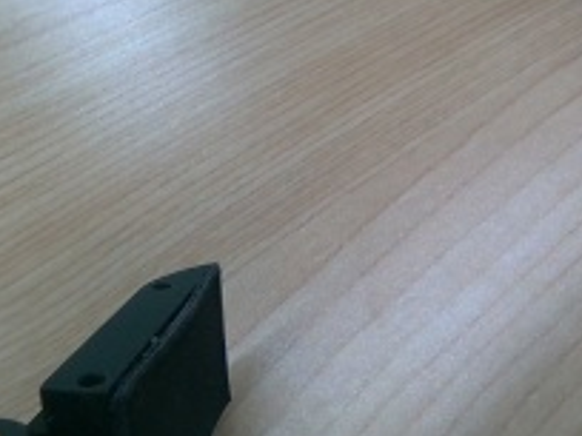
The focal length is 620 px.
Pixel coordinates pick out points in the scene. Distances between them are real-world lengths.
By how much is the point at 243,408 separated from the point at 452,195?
6.1 cm

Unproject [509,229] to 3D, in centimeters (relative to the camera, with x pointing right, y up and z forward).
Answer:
(4.5, -0.2, 12.3)

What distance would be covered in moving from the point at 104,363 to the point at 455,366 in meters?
0.064

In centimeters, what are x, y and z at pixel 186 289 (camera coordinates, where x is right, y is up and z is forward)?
(-1.4, -1.0, 8.7)

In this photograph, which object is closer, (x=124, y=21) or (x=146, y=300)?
(x=146, y=300)

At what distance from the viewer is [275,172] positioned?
0.137 metres

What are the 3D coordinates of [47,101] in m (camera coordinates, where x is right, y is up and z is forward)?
(-0.056, 0.027, 0.157)

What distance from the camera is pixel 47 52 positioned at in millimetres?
166

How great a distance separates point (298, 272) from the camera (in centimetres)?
12.3

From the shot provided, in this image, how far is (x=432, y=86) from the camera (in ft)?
0.481

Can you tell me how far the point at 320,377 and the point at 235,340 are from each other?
0.018 meters

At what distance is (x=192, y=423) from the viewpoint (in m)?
0.081

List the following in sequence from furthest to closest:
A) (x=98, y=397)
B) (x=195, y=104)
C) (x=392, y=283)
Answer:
(x=195, y=104)
(x=392, y=283)
(x=98, y=397)

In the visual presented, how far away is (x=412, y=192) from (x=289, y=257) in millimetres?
30

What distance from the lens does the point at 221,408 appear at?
0.345ft

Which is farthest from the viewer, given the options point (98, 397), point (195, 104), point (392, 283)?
point (195, 104)

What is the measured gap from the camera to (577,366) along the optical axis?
10.6 centimetres

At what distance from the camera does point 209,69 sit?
0.158 metres

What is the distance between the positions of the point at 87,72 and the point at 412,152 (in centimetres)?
8.1

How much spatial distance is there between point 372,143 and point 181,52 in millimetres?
56

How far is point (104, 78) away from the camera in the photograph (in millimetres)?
159

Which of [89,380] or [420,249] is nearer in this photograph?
[89,380]

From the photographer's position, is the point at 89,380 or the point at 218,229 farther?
the point at 218,229
